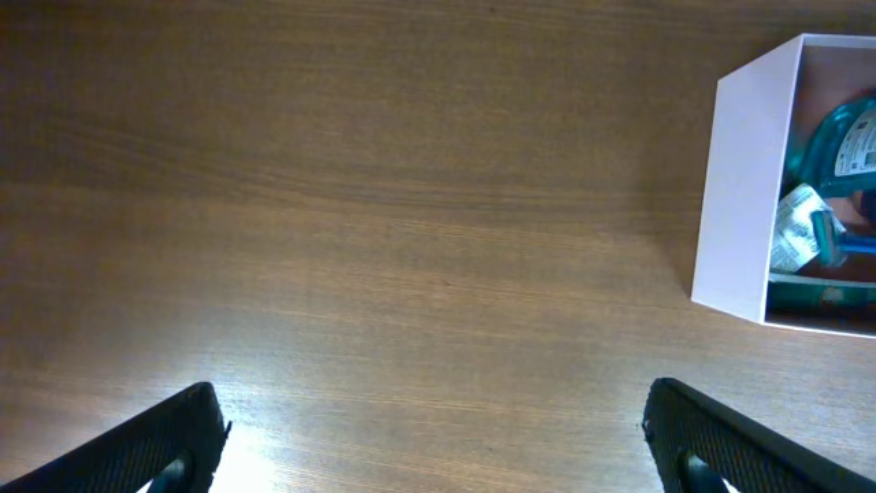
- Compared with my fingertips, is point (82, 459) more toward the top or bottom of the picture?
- bottom
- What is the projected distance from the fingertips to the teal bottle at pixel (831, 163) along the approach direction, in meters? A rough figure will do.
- 0.26 meters
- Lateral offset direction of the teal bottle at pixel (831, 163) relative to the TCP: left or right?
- right
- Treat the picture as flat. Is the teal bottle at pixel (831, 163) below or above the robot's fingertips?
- above
